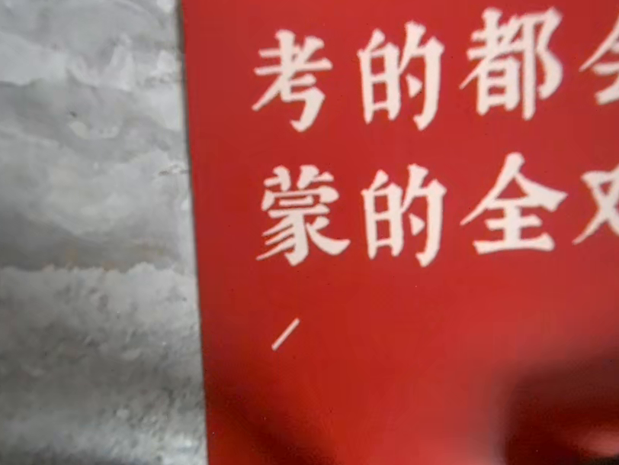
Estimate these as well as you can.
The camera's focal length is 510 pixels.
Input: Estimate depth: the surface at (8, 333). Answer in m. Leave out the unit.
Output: 0.075
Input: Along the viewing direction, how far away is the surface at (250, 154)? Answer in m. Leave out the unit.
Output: 0.092
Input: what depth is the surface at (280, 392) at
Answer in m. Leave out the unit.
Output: 0.093
